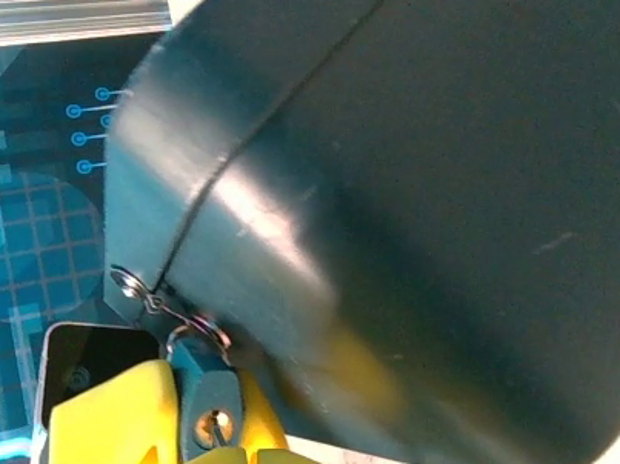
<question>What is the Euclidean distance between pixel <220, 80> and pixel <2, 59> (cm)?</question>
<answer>76.6</answer>
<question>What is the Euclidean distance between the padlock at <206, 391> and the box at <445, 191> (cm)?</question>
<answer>6.6</answer>
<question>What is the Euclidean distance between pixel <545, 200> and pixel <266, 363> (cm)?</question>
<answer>6.4</answer>
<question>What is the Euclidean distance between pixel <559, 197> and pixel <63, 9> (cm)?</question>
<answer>77.4</answer>
